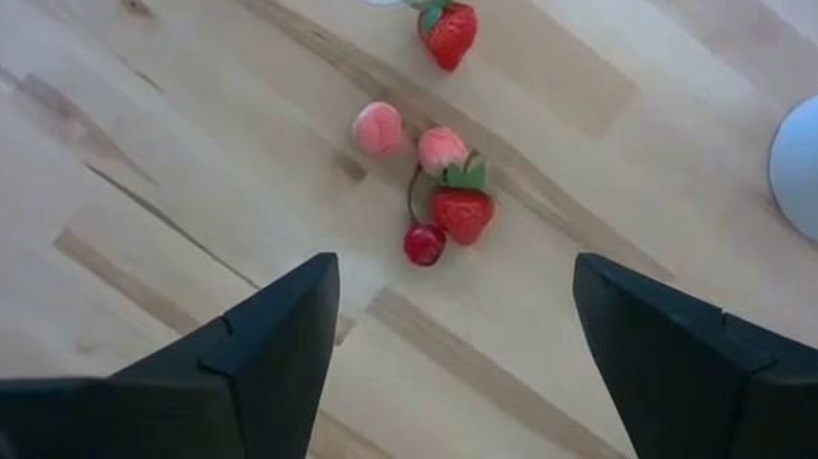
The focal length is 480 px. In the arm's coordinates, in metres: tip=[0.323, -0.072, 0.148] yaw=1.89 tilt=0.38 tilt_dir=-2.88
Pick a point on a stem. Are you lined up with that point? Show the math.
Stem: at (418, 170)
Where the gripper would land: (441, 234)
Gap right in the picture ≈ -0.011 m
Gap up in the picture ≈ 0.033 m
Picture right, in the arm's axes = (cos(yaw), sin(yaw)) = (cos(1.89), sin(1.89)) = (-0.314, 0.949)
Picture up, in the arm's axes = (-sin(yaw), cos(yaw)) = (-0.949, -0.314)
Move = gap right · picture right + gap up · picture up = -0.011 · (-0.314, 0.949) + 0.033 · (-0.949, -0.314) = (-0.028, -0.021) m
New position = tip + move = (0.323, -0.072) + (-0.028, -0.021) = (0.295, -0.093) m
Length of the move = √((-0.028)² + (-0.021)²) = 0.035 m
Lined up (within 0.02 m)? 0.035 ≥ 0.02, so no
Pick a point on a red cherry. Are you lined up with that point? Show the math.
Red cherry: at (424, 239)
Where the gripper would land: (441, 234)
Gap right in the picture ≈ -0.009 m
Gap up in the picture ≈ -0.004 m
Picture right, in the arm's axes = (cos(yaw), sin(yaw)) = (cos(1.89), sin(1.89)) = (-0.314, 0.949)
Picture up, in the arm's axes = (-sin(yaw), cos(yaw)) = (-0.949, -0.314)
Move = gap right · picture right + gap up · picture up = -0.009 · (-0.314, 0.949) + (-0.004) · (-0.949, -0.314) = (0.007, -0.007) m
New position = tip + move = (0.323, -0.072) + (0.007, -0.007) = (0.330, -0.079) m
Length of the move = √(0.007² + (-0.007)²) = 0.010 m
Lined up (within 0.02 m)? 0.010 < 0.02, so yes
